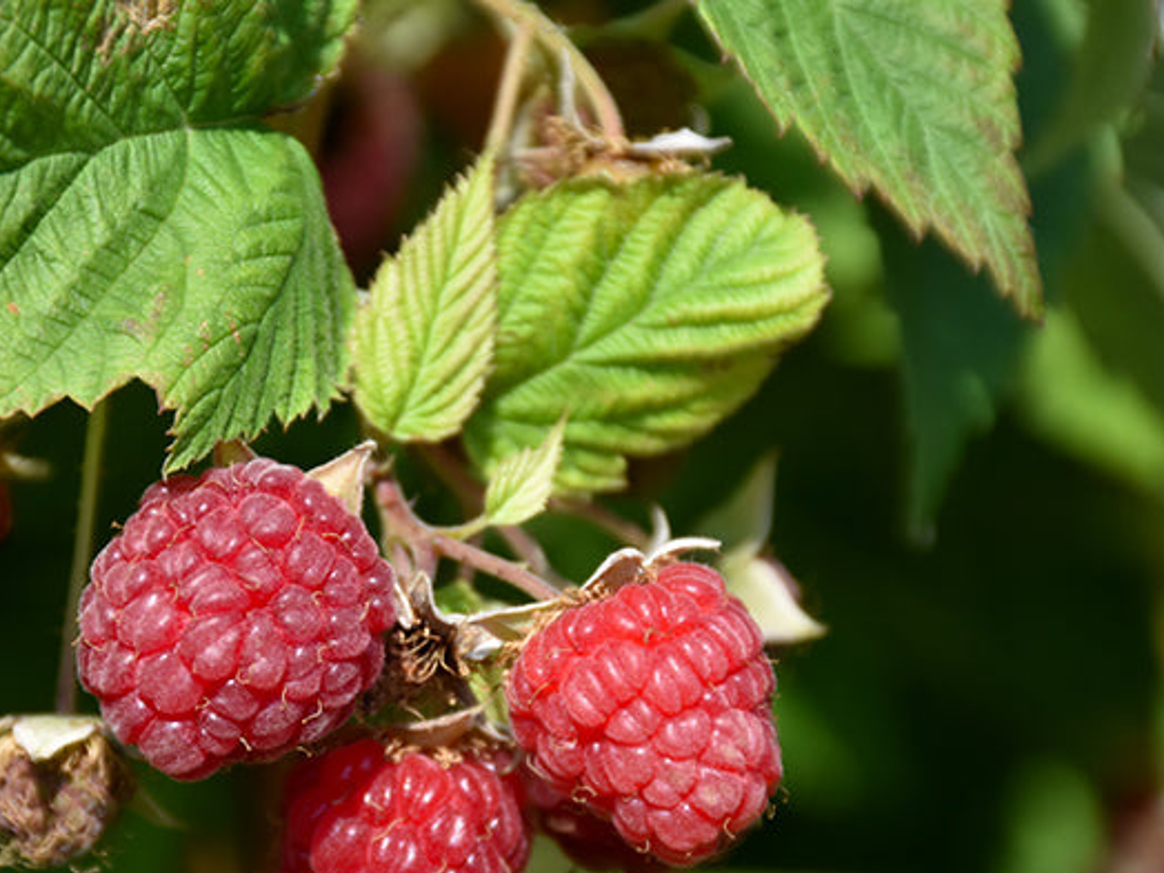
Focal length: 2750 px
- how far is the green leaf at x=638, y=316 from the thorny stem at x=81, y=552 in real life
(in m) No need to be exact. Number only.
= 0.04
- Is the camera more than 0.4 meters away from the thorny stem at x=81, y=552? (yes/no)
= No
- From this vantage point, how far off is the raspberry cluster at x=405, y=798? (in m) No need to be exact. Number only.
= 0.17
- Please report the distance between the lens and the green leaf at x=638, y=316. (in m) No need to be exact. Number only.
= 0.18
- does the surface at x=349, y=552 sit closer to the lens than the surface at x=472, y=72 does
(yes/no)
= Yes
- Give the 3D distance separating the surface at x=472, y=72 and the raspberry cluster at x=405, y=798. (in m) No need to be exact. Number only.
= 0.11
